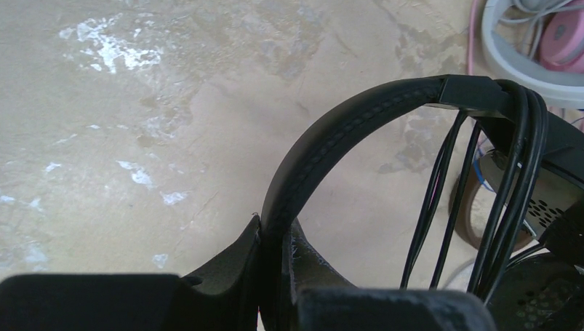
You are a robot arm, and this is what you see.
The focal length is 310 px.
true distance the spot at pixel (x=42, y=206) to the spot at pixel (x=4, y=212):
0.029 m
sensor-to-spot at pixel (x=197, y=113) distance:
0.307 m
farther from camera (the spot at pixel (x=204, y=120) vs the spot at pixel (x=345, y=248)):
the spot at pixel (x=345, y=248)
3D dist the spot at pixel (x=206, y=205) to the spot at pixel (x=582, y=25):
0.438 m
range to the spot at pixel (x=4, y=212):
0.280 m
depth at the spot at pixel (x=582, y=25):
0.326 m
